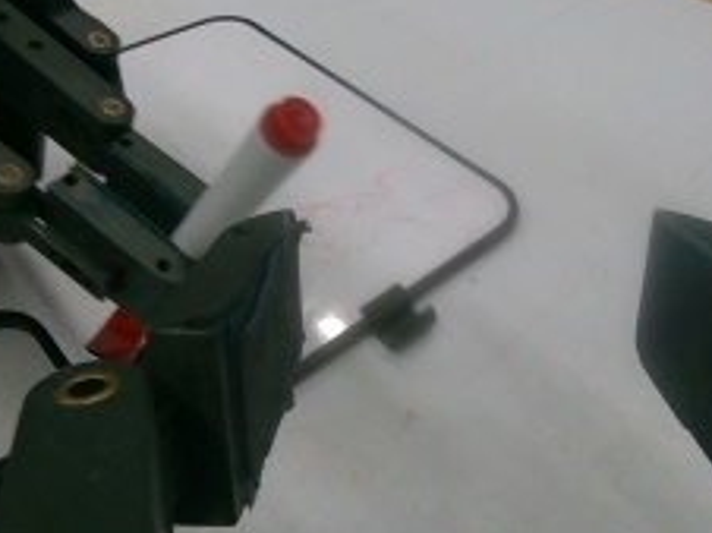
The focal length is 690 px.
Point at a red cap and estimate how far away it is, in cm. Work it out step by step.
Pixel: (291, 121)
Opposite edges: (291, 99), (291, 156)
Span in the image = 156 − 99 = 57 px
True span ≈ 1.0 cm
Distance = focal length × true span / span in the image = 690 × 1.0 / 57 = 12.1 cm
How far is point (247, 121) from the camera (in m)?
0.290
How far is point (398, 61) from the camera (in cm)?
33.4
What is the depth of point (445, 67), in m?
0.331
